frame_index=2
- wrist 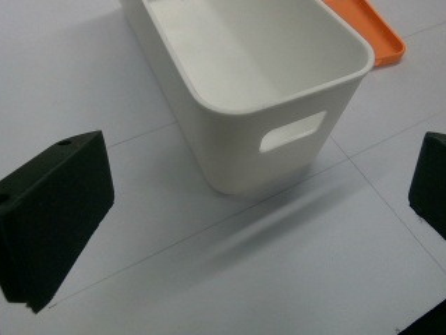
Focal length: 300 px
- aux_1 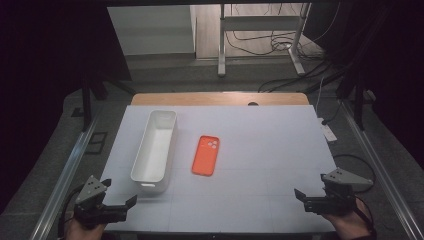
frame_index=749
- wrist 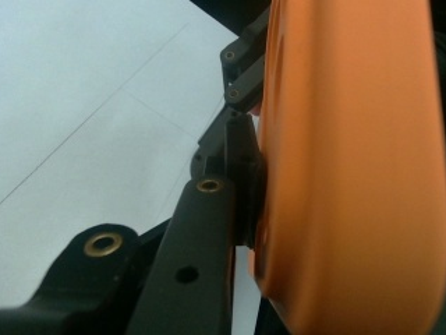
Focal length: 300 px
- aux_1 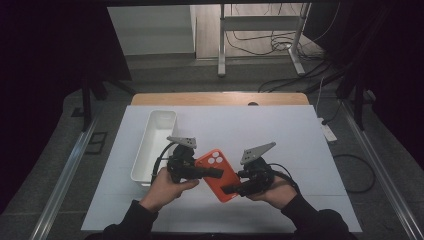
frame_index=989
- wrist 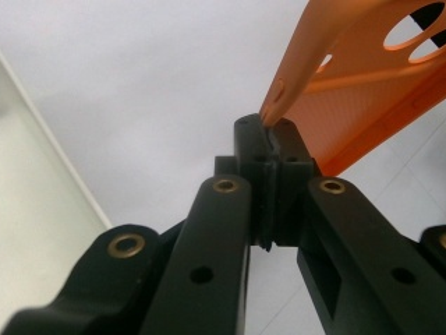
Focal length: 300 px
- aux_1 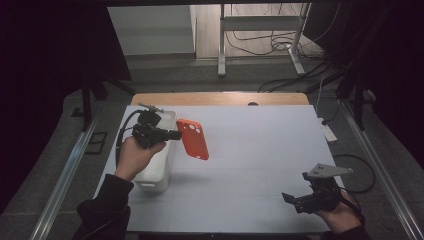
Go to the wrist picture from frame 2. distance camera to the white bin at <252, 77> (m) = 0.271
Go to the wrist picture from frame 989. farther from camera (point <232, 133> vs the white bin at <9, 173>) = point <232, 133>
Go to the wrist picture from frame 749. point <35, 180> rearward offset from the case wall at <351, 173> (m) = 0.168
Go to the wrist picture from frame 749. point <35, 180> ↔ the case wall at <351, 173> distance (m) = 0.226
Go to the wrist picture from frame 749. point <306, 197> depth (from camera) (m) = 0.053
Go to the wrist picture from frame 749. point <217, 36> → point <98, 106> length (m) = 0.246
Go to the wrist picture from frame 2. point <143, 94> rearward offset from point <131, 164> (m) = 0.037
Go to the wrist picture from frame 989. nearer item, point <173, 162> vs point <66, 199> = point <66, 199>
